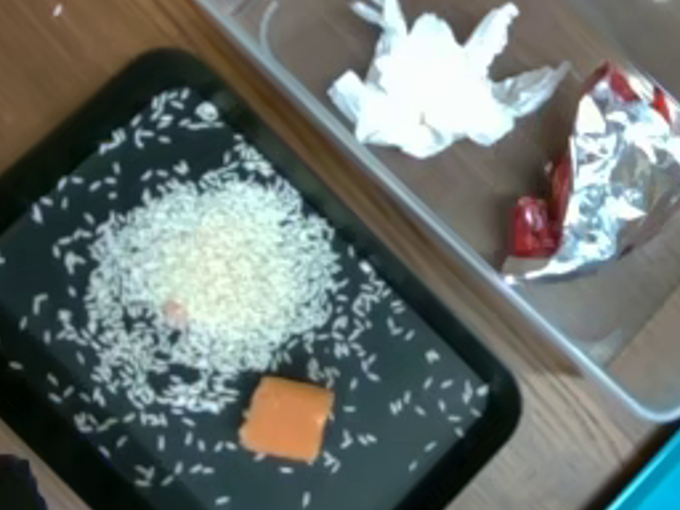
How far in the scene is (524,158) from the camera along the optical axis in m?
0.49

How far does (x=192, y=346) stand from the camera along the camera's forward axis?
1.549 feet

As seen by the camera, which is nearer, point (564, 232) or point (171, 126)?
point (564, 232)

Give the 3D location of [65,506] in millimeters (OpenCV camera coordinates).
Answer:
(-137, 126, 467)

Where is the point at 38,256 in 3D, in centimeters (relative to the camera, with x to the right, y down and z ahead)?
(-15.5, 0.0, 47.5)

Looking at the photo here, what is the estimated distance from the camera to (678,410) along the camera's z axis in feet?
1.23

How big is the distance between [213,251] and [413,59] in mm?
147

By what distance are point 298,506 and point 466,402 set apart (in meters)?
0.10

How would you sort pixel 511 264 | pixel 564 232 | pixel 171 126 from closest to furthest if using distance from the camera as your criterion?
1. pixel 564 232
2. pixel 511 264
3. pixel 171 126

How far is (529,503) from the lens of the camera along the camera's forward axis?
47.2cm

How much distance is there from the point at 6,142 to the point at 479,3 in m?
0.27

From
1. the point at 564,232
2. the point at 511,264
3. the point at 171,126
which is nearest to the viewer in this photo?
the point at 564,232

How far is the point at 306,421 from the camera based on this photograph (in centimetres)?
44.9

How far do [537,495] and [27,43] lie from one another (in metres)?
0.37

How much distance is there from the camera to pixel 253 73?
0.49 meters

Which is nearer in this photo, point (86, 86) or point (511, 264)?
point (511, 264)

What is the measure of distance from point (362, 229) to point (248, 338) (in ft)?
0.28

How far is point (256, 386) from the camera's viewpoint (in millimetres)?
471

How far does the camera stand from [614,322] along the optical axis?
1.574 ft

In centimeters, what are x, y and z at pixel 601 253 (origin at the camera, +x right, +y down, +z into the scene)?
(13.5, 0.0, 43.4)

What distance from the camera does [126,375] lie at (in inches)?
18.54

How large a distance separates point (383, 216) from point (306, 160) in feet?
0.17

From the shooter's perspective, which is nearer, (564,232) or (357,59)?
(564,232)
